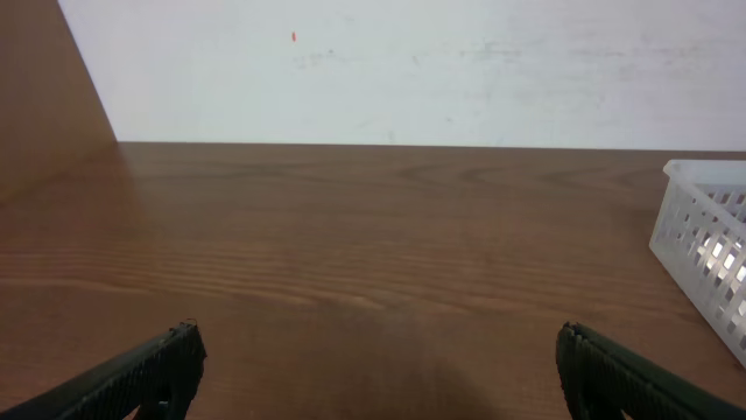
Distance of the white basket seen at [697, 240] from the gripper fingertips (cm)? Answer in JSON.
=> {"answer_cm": 33.1}
